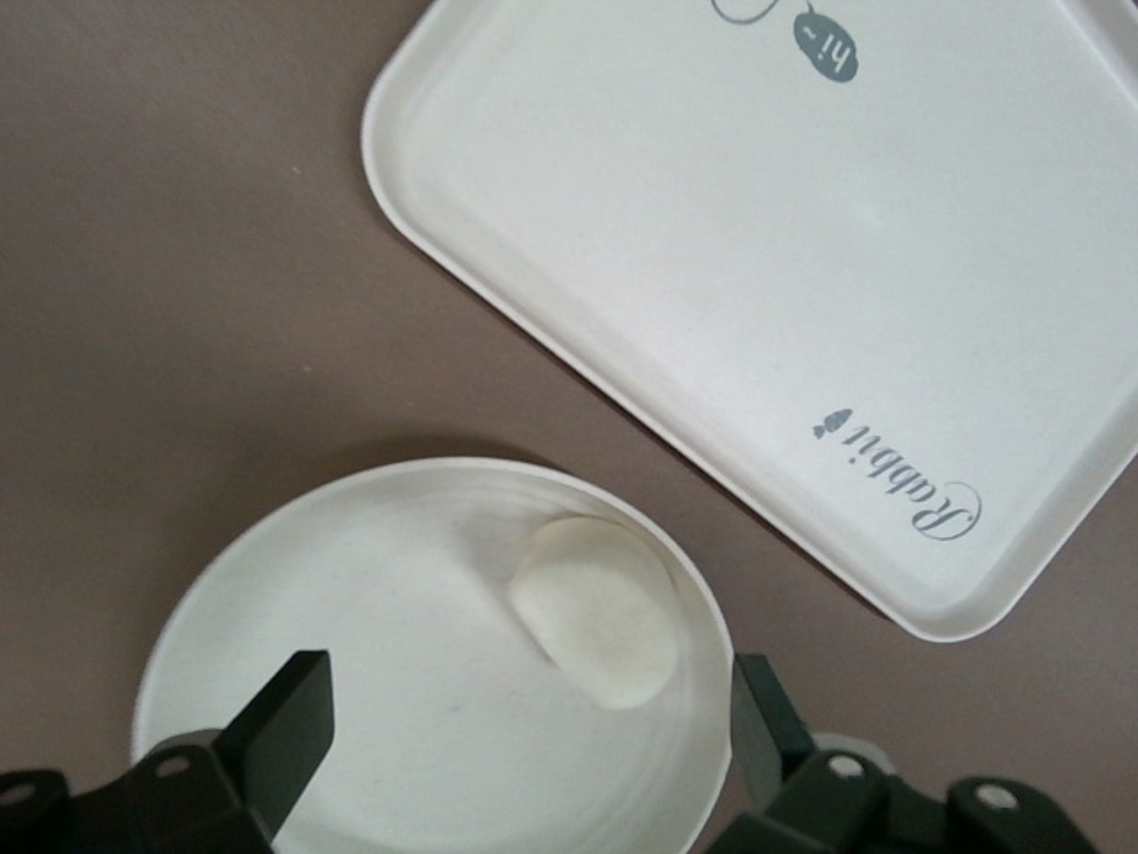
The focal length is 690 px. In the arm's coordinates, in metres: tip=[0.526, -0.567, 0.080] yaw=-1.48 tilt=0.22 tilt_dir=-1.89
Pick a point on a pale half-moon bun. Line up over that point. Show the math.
Pale half-moon bun: at (598, 609)
Where the gripper would land: (505, 597)
Error right in the picture ≈ 0.028 m
Error up in the picture ≈ -0.003 m
Picture right, in the arm's axes = (cos(yaw), sin(yaw)) = (cos(-1.48), sin(-1.48)) = (0.091, -0.996)
Picture up, in the arm's axes = (-sin(yaw), cos(yaw)) = (0.996, 0.091)
Move = error right · picture right + error up · picture up = 0.028 · (0.091, -0.996) + (-0.003) · (0.996, 0.091) = (0.000, -0.028) m
New position = tip + move = (0.526, -0.567) + (0.000, -0.028) = (0.526, -0.595) m
Length of the move = √(0.000² + (-0.028)²) = 0.028 m
Lined up to begin with (within 0.02 m)? 0.028 ≥ 0.02, so no
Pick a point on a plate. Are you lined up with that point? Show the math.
Plate: at (356, 605)
Where the gripper would land: (505, 597)
Error right in the picture ≈ -0.049 m
Error up in the picture ≈ -0.007 m
Picture right, in the arm's axes = (cos(yaw), sin(yaw)) = (cos(-1.48), sin(-1.48)) = (0.091, -0.996)
Picture up, in the arm's axes = (-sin(yaw), cos(yaw)) = (0.996, 0.091)
Move = error right · picture right + error up · picture up = -0.049 · (0.091, -0.996) + (-0.007) · (0.996, 0.091) = (-0.011, 0.048) m
New position = tip + move = (0.526, -0.567) + (-0.011, 0.048) = (0.515, -0.519) m
Length of the move = √((-0.011)² + 0.048²) = 0.049 m
Lined up (within 0.02 m)? 0.049 ≥ 0.02, so no
